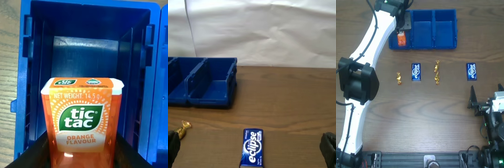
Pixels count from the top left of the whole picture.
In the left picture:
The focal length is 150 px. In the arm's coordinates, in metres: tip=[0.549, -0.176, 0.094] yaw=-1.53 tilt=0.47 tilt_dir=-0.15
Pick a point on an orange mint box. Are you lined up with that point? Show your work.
Orange mint box: pixel (82, 119)
Spot straight below the gripper: (79, 140)
Error right in the picture: about 0.001 m
Error up in the picture: about 0.019 m
Picture right, in the arm's axes = (cos(yaw), sin(yaw)) = (cos(-1.53), sin(-1.53)) = (0.041, -0.999)
Picture up, in the arm's axes = (-sin(yaw), cos(yaw)) = (0.999, 0.041)
Move = error right * picture right + error up * picture up = 0.001 * (0.041, -0.999) + 0.019 * (0.999, 0.041) = (0.019, 0.000) m
Target = tip + move = (0.549, -0.176) + (0.019, 0.000) = (0.568, -0.176) m
Length of the move = sqrt(0.019^2 + 0.000^2) = 0.019 m
Lined up (within 0.02 m)? 0.019 < 0.02, so yes
